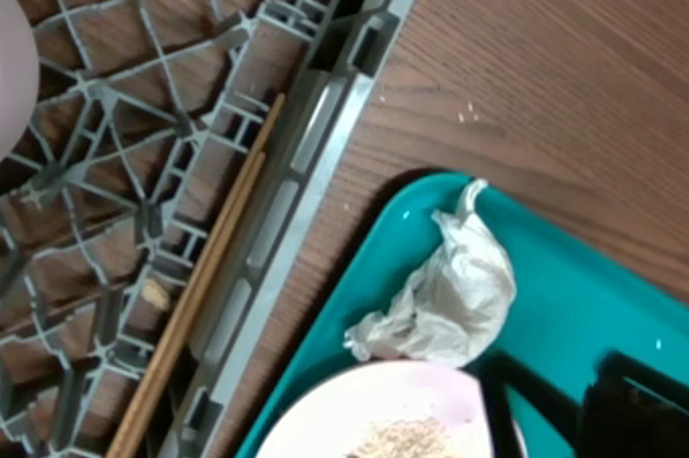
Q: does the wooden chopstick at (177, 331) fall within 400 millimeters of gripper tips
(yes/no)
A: yes
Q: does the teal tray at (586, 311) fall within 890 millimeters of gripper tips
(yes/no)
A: yes
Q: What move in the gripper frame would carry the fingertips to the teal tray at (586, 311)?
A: 213 millimeters to the right, 205 millimeters down and 282 millimeters forward
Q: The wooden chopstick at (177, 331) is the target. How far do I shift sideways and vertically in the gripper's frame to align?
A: 51 millimeters to the left and 175 millimeters down
